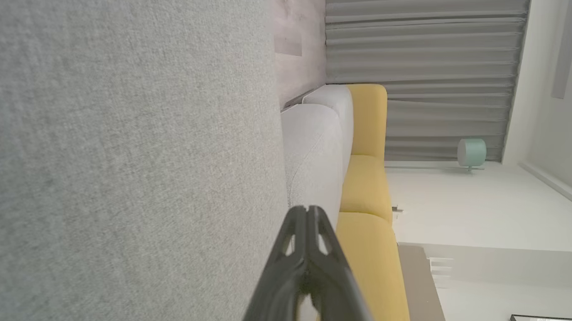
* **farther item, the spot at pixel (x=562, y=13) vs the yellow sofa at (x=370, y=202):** the spot at pixel (x=562, y=13)
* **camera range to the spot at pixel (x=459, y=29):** 3.19 m
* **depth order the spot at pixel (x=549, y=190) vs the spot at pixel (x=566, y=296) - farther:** the spot at pixel (x=549, y=190)
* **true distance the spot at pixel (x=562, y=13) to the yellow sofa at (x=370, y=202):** 2.96 m
